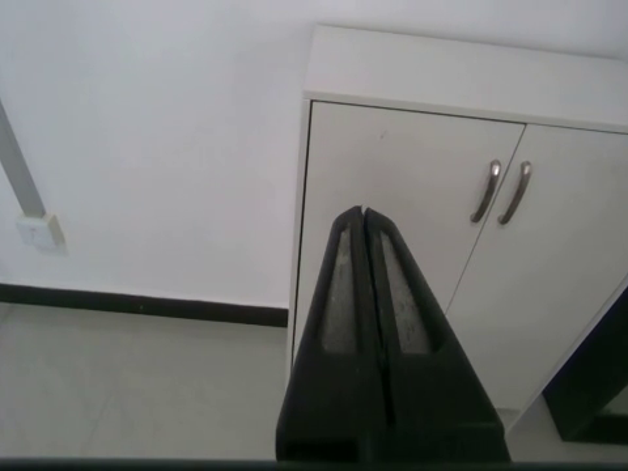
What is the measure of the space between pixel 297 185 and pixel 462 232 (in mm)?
225

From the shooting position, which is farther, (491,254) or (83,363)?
(83,363)

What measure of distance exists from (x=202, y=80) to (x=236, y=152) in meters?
0.136

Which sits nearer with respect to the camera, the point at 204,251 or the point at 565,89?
the point at 565,89

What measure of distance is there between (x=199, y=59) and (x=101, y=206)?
1.264 ft

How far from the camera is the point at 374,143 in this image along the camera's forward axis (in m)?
0.467

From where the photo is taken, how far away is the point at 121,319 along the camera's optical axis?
107.2 centimetres

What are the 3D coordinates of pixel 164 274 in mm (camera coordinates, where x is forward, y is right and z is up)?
(1000, -345, -89)

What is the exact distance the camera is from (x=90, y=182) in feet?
2.787

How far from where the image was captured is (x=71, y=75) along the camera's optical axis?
71.9 centimetres

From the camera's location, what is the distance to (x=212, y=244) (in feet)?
3.073

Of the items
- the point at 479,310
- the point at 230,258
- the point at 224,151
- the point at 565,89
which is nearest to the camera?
the point at 565,89

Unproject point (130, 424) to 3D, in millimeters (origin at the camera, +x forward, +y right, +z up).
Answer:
(903, -385, -396)

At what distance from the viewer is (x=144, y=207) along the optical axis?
0.880m

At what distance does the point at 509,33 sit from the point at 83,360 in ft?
3.540

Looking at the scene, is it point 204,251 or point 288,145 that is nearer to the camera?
point 288,145

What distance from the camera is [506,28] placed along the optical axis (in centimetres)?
64.2

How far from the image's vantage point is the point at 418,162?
1.585ft

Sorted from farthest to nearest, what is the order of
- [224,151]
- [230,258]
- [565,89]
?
[230,258] > [224,151] > [565,89]

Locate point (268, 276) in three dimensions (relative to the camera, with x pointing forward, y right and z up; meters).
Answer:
(0.992, -0.104, -0.095)

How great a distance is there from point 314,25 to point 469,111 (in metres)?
0.324

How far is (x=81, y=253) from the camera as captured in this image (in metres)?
0.972

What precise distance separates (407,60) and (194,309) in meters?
0.780
